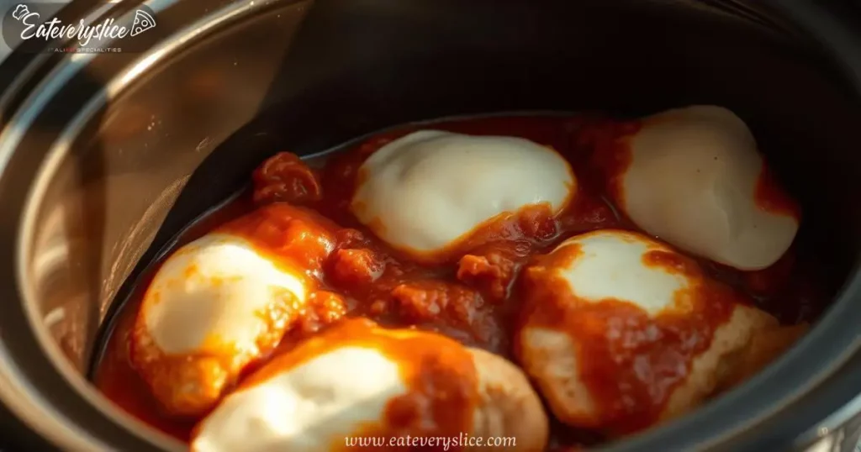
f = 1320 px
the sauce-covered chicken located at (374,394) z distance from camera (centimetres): 47
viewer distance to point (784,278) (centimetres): 54
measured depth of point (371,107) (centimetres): 62
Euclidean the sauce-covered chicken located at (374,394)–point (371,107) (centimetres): 19
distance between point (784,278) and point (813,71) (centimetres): 8
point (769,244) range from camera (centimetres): 54
